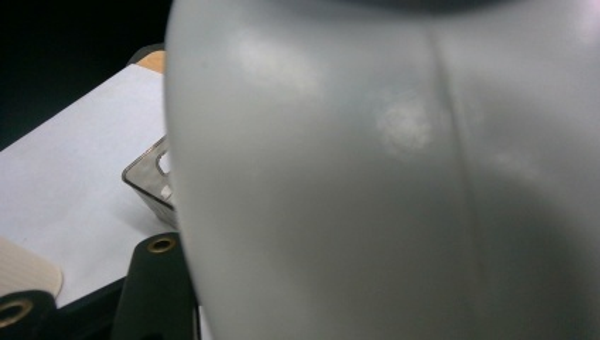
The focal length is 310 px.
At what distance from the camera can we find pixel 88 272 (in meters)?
0.305

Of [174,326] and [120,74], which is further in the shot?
[120,74]

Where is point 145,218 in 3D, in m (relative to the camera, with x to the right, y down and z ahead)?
(-0.172, 0.055, 0.341)

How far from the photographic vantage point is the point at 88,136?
1.386 feet

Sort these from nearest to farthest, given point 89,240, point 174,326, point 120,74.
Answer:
point 174,326
point 89,240
point 120,74

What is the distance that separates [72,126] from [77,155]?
6.3 centimetres

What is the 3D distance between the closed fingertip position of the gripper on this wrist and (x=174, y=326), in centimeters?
7.0

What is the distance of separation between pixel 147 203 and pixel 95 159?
0.153 metres

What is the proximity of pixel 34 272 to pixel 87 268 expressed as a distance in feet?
0.135

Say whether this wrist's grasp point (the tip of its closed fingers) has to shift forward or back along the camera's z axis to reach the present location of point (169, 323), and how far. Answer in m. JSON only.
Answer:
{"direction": "back", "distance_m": 0.059}

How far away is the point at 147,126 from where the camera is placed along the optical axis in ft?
1.418

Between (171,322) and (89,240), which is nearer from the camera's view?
(171,322)

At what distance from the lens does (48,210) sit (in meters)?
0.351

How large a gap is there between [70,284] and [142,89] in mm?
303

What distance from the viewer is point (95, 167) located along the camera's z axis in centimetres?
38.8

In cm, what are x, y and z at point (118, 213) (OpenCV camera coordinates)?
(-20.5, 4.9, 34.7)

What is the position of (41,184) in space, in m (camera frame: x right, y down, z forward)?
(-0.316, 0.019, 0.374)

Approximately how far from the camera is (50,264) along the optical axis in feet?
0.974

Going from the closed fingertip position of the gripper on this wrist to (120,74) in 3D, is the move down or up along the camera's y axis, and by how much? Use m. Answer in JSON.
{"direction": "up", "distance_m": 0.165}

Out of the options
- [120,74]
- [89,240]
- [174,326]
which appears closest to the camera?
[174,326]

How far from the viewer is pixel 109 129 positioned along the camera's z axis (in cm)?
43.1

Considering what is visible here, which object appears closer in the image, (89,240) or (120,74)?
(89,240)

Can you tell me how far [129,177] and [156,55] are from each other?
0.374m

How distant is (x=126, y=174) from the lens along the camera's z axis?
285mm

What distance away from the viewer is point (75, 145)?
413mm

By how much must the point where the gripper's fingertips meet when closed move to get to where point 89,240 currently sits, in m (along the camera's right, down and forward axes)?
(-0.233, 0.069, 0.214)

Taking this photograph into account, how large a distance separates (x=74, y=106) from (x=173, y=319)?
0.532 m
